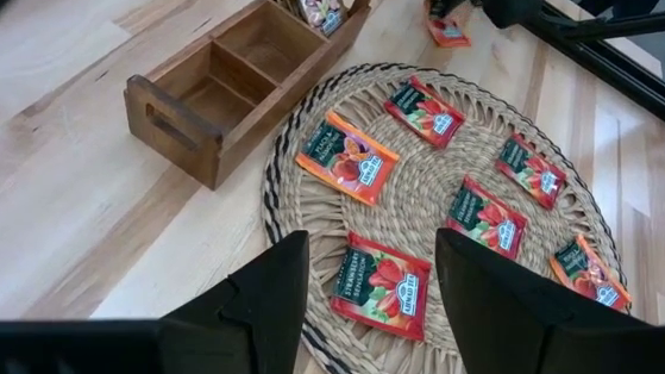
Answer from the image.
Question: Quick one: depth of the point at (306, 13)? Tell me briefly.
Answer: Estimated at 342 millimeters.

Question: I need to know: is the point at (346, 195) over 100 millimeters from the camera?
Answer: Yes.

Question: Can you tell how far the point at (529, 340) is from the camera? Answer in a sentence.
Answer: I'd say 63 millimeters.

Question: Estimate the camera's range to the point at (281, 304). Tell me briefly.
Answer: 74 millimeters or so.

